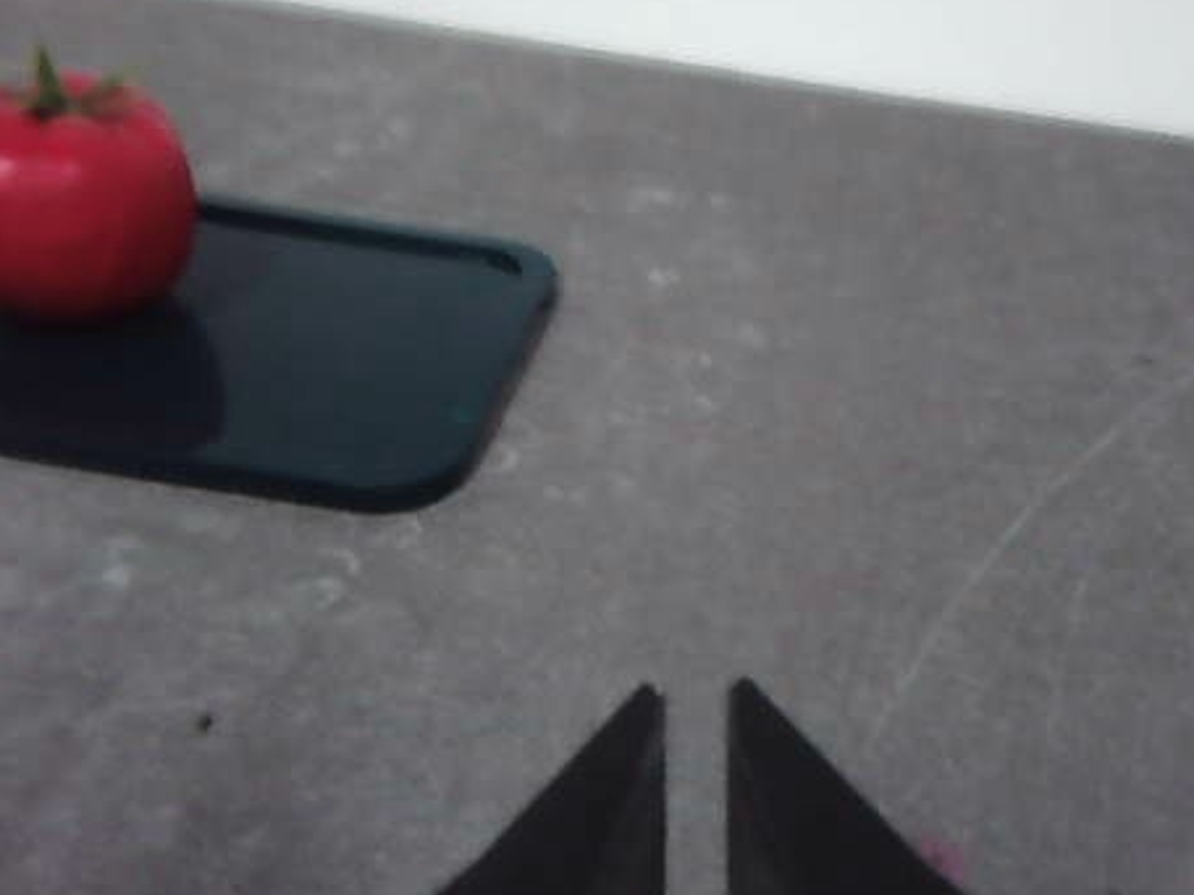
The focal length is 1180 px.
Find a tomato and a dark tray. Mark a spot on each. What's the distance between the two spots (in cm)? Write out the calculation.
Tomato: pixel (53, 182), depth ≈ 33.4 cm
Dark tray: pixel (329, 363), depth ≈ 37.0 cm
Difference across the image ≈ 8.1 cm
Depth difference = 37.0 - 33.4 = 3.6 cm
Distance = √(difference across the image² + depth difference²) = √(8.1² + 3.6²) = 8.9 cm
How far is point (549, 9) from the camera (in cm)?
68.5
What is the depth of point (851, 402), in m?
0.398
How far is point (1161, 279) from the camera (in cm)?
51.2
